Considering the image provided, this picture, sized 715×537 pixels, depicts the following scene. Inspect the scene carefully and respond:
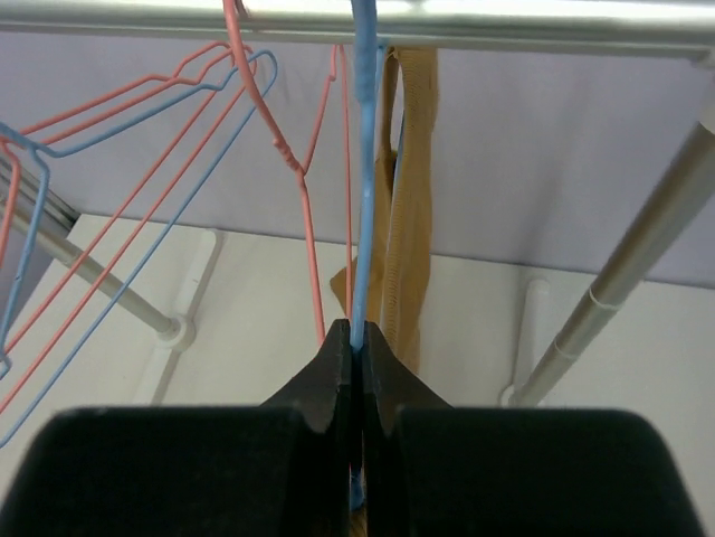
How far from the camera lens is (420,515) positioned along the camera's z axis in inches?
1.21

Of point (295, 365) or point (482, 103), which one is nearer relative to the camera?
point (482, 103)

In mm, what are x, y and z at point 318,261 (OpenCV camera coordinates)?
(-70, -20, 717)

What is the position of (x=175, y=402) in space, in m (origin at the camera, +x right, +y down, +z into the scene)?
(-0.270, 0.187, 0.631)

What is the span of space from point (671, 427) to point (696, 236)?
9.35 inches

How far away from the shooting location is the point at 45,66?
51.4 centimetres

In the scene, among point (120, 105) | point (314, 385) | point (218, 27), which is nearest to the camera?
point (314, 385)

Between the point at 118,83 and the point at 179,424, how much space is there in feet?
1.965

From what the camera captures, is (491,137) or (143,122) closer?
(491,137)

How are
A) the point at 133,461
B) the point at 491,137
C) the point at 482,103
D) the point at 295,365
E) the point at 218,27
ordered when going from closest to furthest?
the point at 133,461 < the point at 218,27 < the point at 482,103 < the point at 491,137 < the point at 295,365

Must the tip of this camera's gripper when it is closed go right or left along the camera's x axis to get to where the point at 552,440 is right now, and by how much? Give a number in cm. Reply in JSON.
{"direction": "right", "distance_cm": 1.6}

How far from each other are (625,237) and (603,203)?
13.35 inches

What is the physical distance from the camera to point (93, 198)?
782 millimetres

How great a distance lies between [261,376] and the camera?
0.634 m

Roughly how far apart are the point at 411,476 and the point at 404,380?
0.197 feet

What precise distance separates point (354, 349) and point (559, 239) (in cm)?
55.6

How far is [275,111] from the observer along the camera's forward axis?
0.498m

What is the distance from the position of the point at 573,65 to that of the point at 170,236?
676mm

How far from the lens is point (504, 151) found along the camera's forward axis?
47.8cm

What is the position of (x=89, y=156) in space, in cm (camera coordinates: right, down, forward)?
(-41.6, -17.9, 66.2)

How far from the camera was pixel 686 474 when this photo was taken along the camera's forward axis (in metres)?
0.509

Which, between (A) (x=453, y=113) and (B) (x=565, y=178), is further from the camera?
(B) (x=565, y=178)

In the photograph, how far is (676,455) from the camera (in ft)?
1.705

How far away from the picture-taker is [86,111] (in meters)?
0.570

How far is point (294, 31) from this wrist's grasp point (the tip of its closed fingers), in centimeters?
11.0

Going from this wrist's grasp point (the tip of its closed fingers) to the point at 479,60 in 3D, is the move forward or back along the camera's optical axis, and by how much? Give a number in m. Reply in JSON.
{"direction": "forward", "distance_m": 0.241}

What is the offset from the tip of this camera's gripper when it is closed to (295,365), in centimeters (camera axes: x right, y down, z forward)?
(-9.5, 11.4, 48.6)
